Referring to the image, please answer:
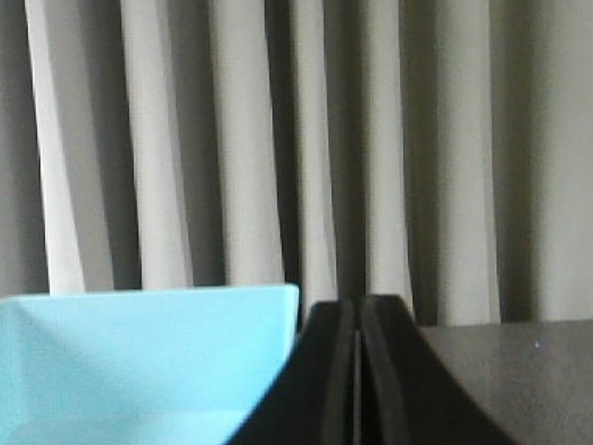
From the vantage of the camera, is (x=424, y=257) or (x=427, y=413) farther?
(x=424, y=257)

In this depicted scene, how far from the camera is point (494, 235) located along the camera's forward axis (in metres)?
0.79

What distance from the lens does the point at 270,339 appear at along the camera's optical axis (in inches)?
24.86

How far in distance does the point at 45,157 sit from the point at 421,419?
768mm

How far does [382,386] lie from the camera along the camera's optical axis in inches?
3.58

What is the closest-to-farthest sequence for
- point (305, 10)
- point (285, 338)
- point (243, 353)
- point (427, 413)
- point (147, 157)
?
point (427, 413) → point (285, 338) → point (243, 353) → point (305, 10) → point (147, 157)

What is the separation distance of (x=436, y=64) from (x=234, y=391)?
371 mm

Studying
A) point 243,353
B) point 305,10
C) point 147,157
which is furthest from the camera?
point 147,157

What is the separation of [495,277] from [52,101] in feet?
1.58

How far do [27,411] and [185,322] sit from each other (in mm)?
142

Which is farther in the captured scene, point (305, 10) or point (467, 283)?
point (467, 283)

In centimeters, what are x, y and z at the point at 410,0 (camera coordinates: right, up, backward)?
(11.3, 22.3, -74.6)

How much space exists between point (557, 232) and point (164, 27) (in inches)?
17.85

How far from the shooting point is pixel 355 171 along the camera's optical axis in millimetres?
800

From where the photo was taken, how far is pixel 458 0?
0.72m

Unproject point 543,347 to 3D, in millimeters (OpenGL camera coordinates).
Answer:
(240, -122, -736)

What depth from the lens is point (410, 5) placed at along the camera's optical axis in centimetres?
74.8

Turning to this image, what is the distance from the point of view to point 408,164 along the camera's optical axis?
2.587ft

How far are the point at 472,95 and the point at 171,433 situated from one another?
1.361ft

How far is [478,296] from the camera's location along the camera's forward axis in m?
0.80

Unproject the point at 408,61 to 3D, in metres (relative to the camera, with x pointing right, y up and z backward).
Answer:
(0.114, 0.164, -0.763)

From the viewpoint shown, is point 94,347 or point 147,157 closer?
point 94,347

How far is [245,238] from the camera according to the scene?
2.652 feet
